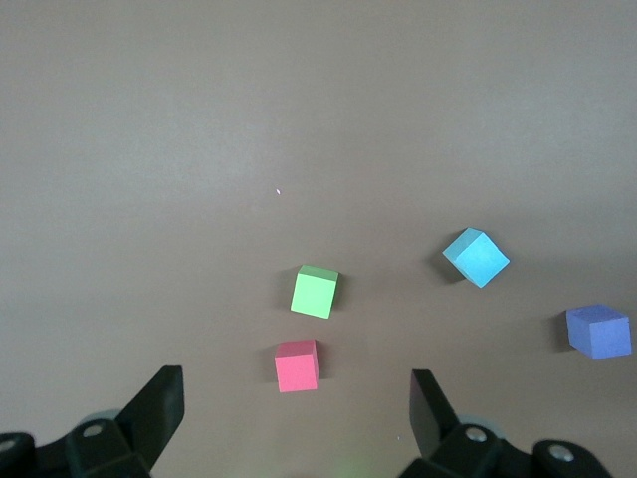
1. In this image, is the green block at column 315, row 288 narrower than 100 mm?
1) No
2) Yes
2) Yes
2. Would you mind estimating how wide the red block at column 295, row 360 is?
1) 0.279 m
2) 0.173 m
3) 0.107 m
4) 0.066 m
4) 0.066 m
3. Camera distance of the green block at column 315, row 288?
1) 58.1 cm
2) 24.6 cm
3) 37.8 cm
1) 58.1 cm
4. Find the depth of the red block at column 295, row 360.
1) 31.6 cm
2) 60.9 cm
2) 60.9 cm
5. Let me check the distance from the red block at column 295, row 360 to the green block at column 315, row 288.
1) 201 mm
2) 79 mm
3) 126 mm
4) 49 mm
3) 126 mm
